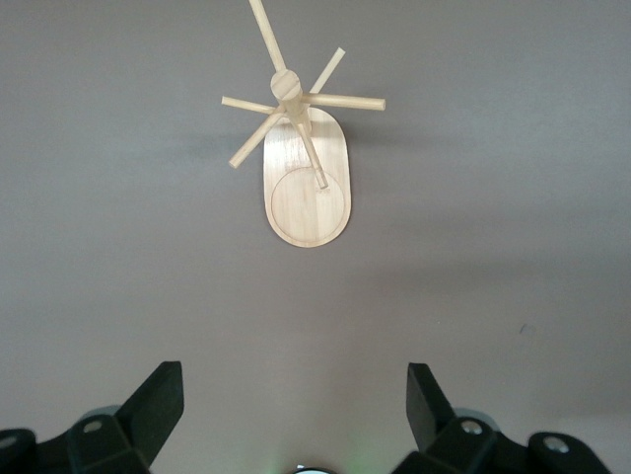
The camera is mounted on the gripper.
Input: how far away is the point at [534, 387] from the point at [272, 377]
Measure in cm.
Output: 46.4
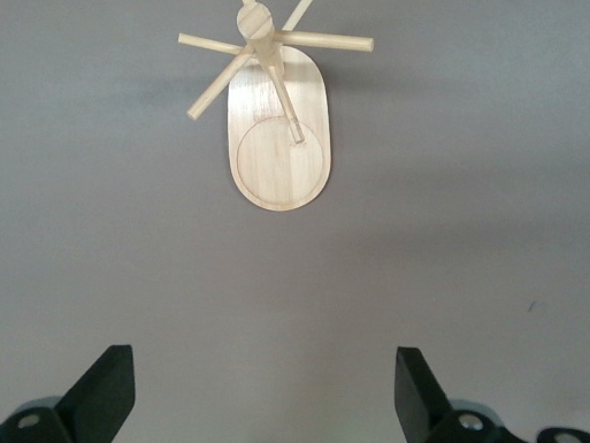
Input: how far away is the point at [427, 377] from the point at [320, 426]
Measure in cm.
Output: 63.2
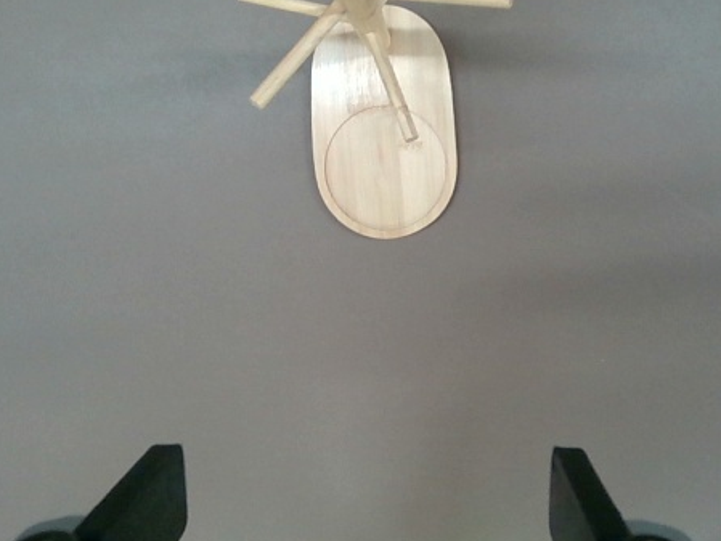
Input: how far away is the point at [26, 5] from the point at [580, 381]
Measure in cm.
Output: 66.1
